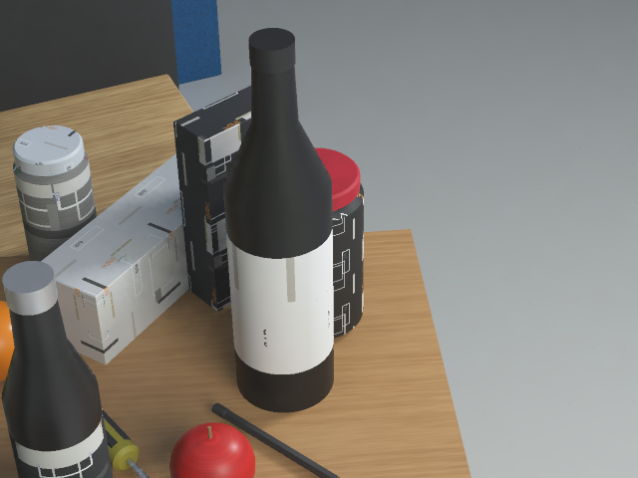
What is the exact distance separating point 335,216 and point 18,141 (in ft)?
0.901

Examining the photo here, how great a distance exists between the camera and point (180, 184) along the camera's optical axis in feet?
3.484

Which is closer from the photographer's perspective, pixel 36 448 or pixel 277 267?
pixel 36 448

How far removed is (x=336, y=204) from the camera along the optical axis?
0.997 meters

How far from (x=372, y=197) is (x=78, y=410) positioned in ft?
5.895

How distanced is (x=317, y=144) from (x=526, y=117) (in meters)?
0.451

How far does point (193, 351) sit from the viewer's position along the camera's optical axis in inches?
42.22

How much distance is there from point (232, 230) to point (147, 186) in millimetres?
221

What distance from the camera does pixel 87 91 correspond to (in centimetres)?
139.0

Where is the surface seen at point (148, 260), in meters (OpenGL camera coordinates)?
(-0.136, -0.017, -1.063)

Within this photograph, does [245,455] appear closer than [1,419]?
Yes

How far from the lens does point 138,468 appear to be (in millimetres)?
953

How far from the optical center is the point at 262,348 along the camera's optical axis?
3.211 feet

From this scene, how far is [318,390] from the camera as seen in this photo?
3.333 ft

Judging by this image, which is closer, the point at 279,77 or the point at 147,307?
the point at 279,77

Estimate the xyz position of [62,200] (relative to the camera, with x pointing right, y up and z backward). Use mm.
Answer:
(-207, 31, -1080)

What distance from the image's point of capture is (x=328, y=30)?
3.120 meters

